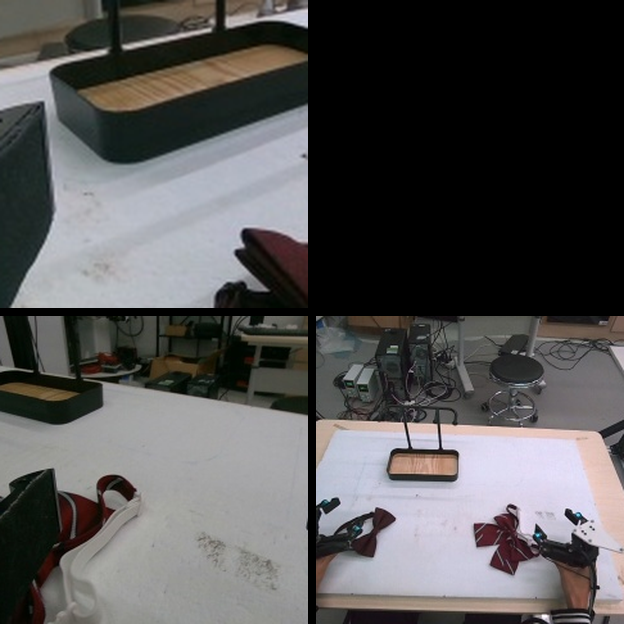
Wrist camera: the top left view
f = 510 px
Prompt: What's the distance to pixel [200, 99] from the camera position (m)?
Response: 0.282 metres

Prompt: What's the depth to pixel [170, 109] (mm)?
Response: 273 millimetres

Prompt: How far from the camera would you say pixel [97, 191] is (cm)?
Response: 25.5 centimetres

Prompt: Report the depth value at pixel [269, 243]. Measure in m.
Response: 0.166 metres

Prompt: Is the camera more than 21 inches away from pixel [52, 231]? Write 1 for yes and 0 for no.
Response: 0

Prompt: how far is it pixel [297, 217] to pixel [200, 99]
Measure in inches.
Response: 3.5 inches

